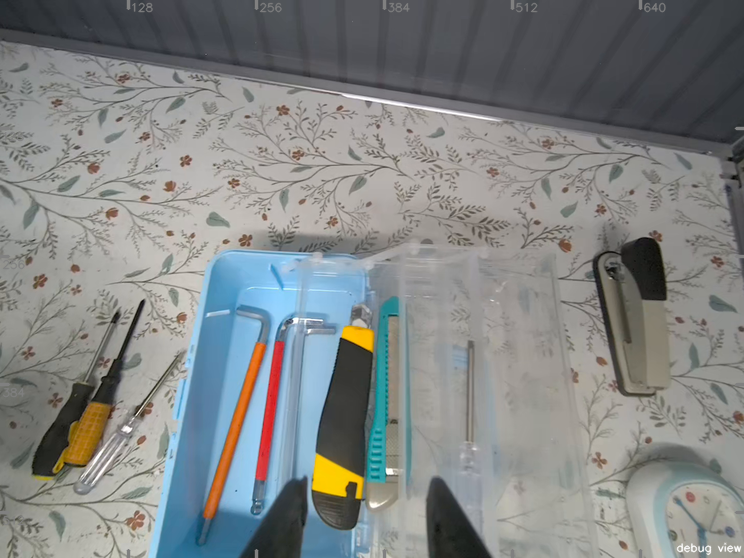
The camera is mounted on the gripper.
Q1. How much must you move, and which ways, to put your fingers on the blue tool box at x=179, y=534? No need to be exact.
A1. 6 inches left, then 8 inches down, then 5 inches forward

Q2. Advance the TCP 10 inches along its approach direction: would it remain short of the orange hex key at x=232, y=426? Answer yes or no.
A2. no

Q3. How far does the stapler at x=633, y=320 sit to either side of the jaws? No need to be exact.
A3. 11 inches right

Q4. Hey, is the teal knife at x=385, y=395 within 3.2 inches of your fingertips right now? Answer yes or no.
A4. no

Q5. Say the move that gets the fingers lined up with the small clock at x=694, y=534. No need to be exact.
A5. 11 inches right, then 9 inches down

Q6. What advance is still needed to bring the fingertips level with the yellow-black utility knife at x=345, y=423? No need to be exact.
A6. 5 inches

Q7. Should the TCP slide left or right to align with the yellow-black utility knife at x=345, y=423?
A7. left

